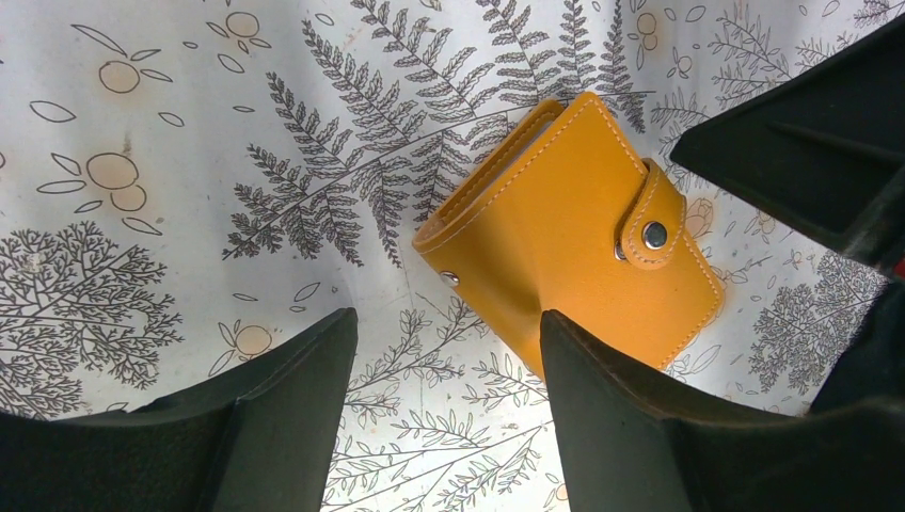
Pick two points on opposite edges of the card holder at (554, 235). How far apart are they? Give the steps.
Physical size ≈ 8.2 cm
Opposite edges: (499, 335), (664, 174)
Size in the image = sqrt((664 - 499)^2 + (335 - 174)^2) = 231 px
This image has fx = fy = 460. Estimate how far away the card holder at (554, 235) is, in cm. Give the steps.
Depth = focal length * physical size / size in the image = 460 * 8.2 / 231 = 16.3 cm
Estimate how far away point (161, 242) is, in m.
0.127
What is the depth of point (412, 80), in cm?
14.3
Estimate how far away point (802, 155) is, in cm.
13.2
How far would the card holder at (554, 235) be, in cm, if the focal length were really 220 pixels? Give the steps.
Depth = focal length * physical size / size in the image = 220 * 8.2 / 231 = 7.8 cm
